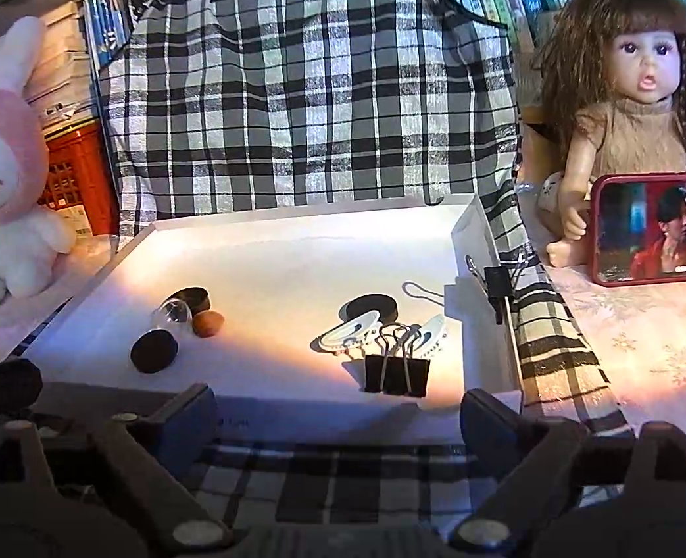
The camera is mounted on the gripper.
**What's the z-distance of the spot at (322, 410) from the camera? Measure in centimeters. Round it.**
I'd say 22 cm.

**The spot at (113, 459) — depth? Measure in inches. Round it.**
I'd estimate 3 in.

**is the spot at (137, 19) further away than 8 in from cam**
Yes

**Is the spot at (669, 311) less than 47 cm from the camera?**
Yes

